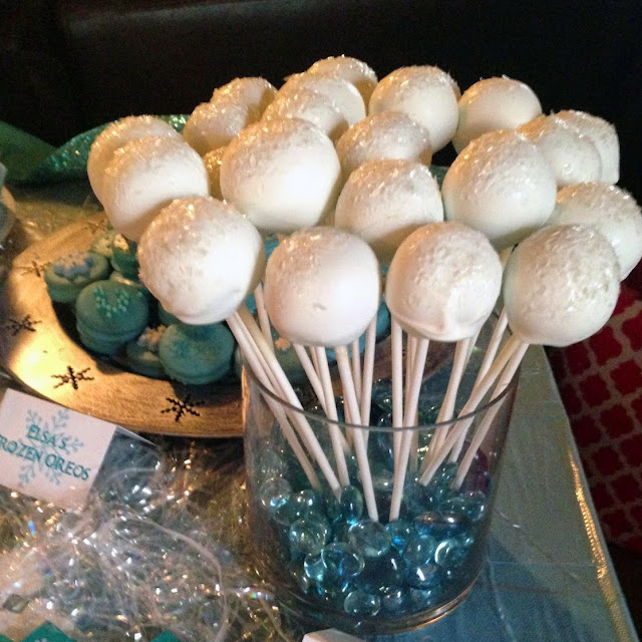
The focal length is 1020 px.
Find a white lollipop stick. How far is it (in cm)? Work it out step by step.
Pixel: (289, 396)
Endpoints: (241, 306), (339, 493)
Apparent size = sqrt((339 - 241)**2 + (493 - 306)**2) = 211 px
Actual size ~ 8.9 cm
Distance from the camera = focal length * actual size / apparent size = 1020 * 8.9 / 211 = 43.0 cm
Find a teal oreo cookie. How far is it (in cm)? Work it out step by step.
Pixel: (197, 352)
Endpoints: (158, 353), (233, 351)
Apparent size = sqrt((233 - 158)**2 + (353 - 351)**2) = 75 px
Actual size ~ 4.1 cm
Distance from the camera = focal length * actual size / apparent size = 1020 * 4.1 / 75 = 55.8 cm
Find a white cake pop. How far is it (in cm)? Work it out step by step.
Pixel: (201, 259)
Endpoints: (171, 203), (231, 314)
Apparent size = sqrt((231 - 171)**2 + (314 - 203)**2) = 126 px
Actual size ~ 4.7 cm
Distance from the camera = focal length * actual size / apparent size = 1020 * 4.7 / 126 = 38.0 cm
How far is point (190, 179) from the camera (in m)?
0.395
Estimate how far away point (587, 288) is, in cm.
36.8
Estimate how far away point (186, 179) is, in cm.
39.4
